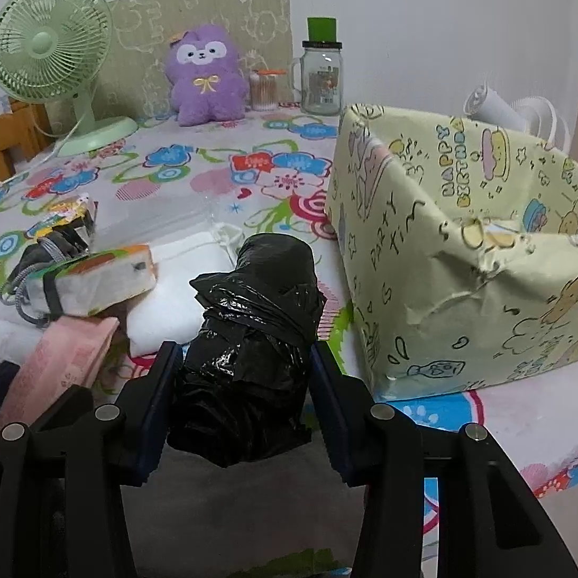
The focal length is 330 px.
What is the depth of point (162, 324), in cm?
17.1
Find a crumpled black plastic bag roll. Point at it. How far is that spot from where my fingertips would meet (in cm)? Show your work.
Where the fingertips would meet: at (246, 357), depth ~ 12.9 cm
Crumpled black plastic bag roll: at (255, 329), depth ~ 10.7 cm
Ahead = object depth - fingertip depth = 10.7 - 12.9 = -2.2 cm
Right of the fingertips ~ 0.3 cm
Down from the fingertips ~ -1.6 cm
Total distance = sqrt(ahead**2 + right**2 + down**2) = sqrt((-2.2)**2 + 0.3**2 + (-1.6)**2) = 2.7 cm
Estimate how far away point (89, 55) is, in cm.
38.8
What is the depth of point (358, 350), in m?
0.168
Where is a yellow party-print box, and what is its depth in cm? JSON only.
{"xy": [485, 244], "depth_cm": 7.1}
